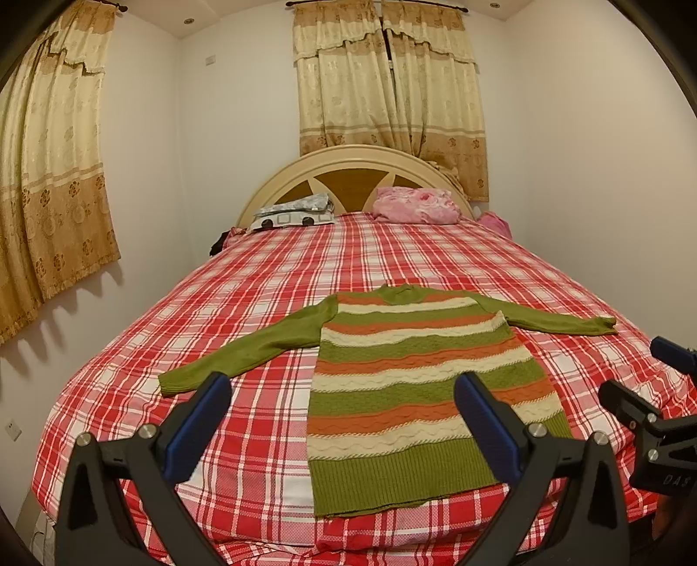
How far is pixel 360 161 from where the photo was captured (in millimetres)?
1818

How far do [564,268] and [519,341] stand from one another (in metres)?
1.675

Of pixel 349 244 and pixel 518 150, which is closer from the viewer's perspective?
pixel 349 244

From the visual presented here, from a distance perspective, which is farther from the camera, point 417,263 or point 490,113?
point 490,113

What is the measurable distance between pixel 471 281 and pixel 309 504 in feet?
2.395

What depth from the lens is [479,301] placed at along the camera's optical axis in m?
0.609

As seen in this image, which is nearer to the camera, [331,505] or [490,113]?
[331,505]

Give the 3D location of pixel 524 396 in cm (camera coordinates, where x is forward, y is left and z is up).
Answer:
(32.4, -29.1, -15.8)

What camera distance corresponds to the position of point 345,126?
173.4 centimetres

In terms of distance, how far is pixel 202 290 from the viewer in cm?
83.9

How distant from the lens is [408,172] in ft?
5.979

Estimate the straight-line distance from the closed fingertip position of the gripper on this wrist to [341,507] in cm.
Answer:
23.7

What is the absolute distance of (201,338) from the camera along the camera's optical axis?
579 millimetres

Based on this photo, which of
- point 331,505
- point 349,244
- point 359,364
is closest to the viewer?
point 331,505

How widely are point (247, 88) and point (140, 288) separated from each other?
177.6cm

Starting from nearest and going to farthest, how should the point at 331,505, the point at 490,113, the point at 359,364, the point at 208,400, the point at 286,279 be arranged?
the point at 208,400 → the point at 331,505 → the point at 359,364 → the point at 286,279 → the point at 490,113

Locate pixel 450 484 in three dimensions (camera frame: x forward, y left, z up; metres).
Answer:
(0.245, -0.134, -0.229)

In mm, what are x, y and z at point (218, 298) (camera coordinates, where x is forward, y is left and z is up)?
(780, 385, -5)

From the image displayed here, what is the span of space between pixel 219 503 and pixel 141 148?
2.157 meters

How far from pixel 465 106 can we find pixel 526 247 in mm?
1346

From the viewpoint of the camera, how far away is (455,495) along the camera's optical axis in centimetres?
23.6

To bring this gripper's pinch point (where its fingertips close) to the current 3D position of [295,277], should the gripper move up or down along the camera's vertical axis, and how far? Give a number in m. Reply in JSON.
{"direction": "up", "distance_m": 0.097}

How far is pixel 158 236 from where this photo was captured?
1655 millimetres

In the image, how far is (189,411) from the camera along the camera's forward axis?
80 millimetres

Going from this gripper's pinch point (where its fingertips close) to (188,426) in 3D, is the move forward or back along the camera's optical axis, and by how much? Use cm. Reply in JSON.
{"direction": "back", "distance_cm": 5.8}

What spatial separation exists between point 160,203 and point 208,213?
0.473 metres

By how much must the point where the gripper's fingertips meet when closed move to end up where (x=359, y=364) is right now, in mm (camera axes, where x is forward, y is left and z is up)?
(333, -34, -85)
